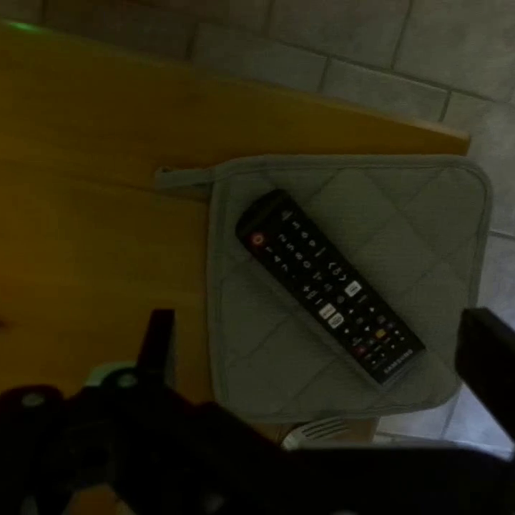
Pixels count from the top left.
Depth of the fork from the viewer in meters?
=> ~0.434 m.
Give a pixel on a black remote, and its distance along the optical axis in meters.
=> (333, 292), 0.371 m
